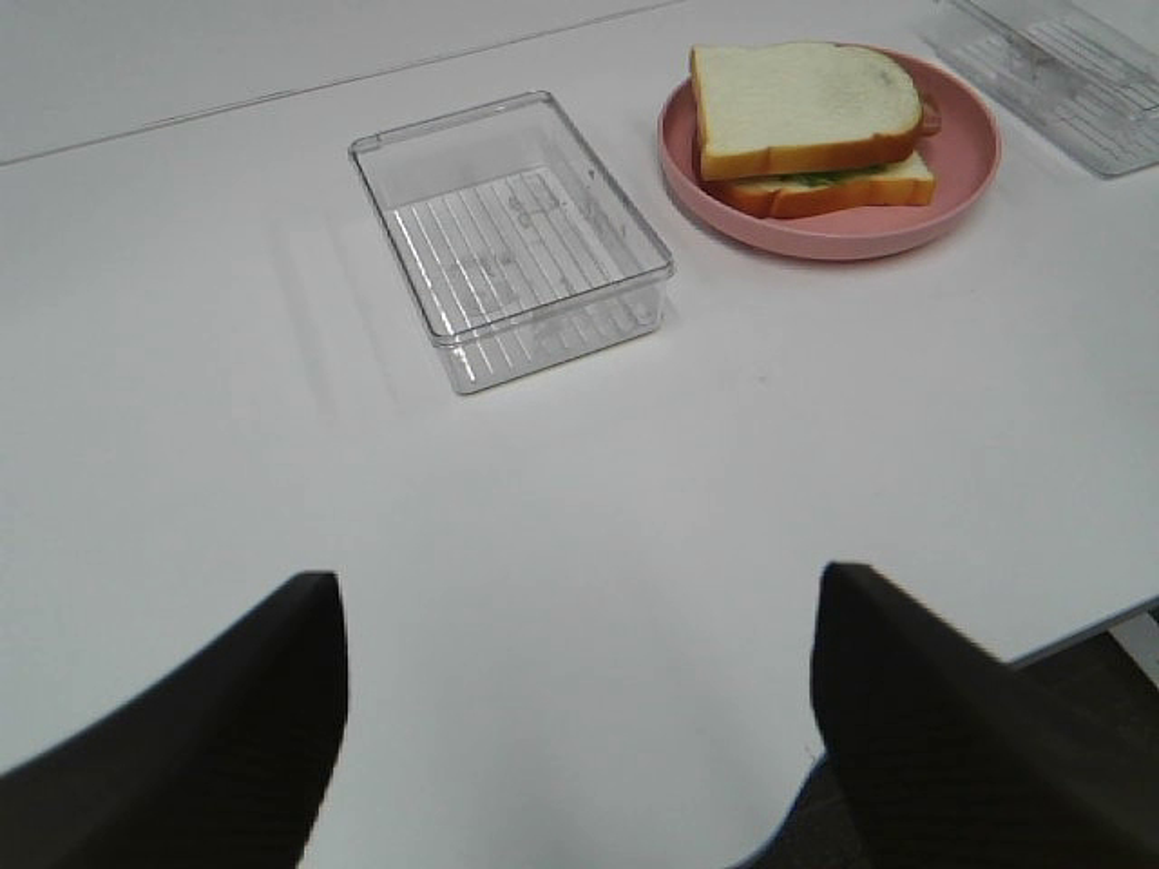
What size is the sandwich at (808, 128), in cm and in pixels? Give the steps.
Physical size ≈ 13.8 cm
Endpoints: (698, 133), (928, 124)
Size in pixels = √((928 − 698)² + (133 − 124)²) = 230 px
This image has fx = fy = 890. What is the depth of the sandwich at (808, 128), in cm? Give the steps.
Depth = focal length × physical size ÷ size in pixels = 890 × 13.8 ÷ 230 = 53.4 cm
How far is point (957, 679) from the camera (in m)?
0.09
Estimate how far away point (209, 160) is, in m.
0.63
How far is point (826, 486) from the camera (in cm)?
42.7
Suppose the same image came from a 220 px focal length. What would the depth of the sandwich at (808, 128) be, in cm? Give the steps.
Depth = focal length × physical size ÷ size in pixels = 220 × 13.8 ÷ 230 = 13.2 cm
